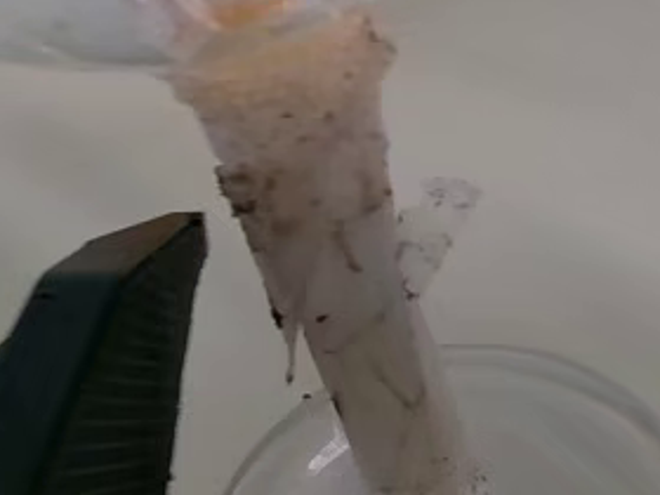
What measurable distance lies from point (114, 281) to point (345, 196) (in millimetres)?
23

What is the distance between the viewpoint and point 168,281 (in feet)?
0.268

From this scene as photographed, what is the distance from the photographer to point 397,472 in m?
0.117

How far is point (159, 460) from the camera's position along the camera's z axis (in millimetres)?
81

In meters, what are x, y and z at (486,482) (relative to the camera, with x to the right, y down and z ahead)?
(0.021, 0.031, 0.127)

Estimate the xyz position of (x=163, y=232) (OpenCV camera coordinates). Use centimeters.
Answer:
(-1.5, -0.1, 8.2)

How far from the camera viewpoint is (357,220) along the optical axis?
88 millimetres

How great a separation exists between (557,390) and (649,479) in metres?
0.017

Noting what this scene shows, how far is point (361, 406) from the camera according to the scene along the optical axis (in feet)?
0.355

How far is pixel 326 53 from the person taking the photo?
84mm

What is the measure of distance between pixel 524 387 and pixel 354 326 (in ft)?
0.153

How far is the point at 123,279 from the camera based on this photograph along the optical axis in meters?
0.076

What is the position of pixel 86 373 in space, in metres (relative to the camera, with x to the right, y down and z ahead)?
(-0.017, 0.009, 0.067)

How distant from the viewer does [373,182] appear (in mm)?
88

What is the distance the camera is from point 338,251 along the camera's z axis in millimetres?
89

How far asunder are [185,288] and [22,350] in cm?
1.8
